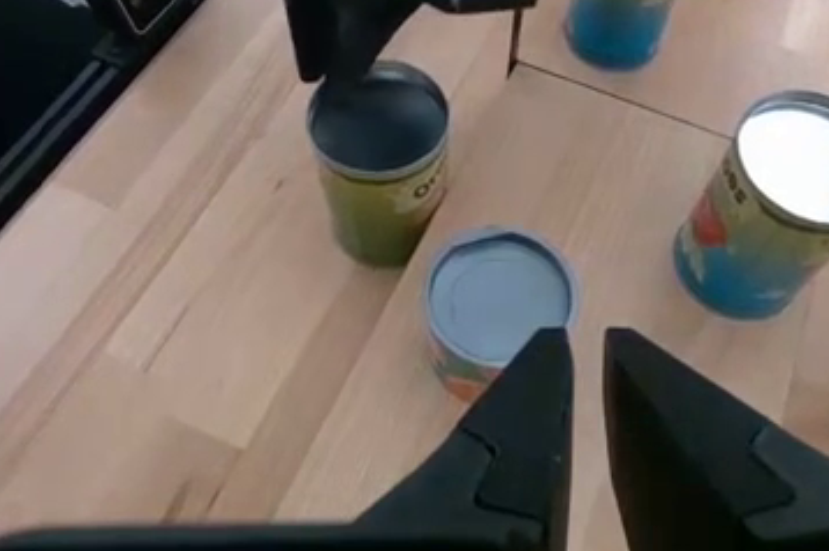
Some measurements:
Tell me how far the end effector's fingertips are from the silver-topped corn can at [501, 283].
21.5 cm.
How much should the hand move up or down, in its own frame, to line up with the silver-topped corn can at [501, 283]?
Down 7.6 cm.
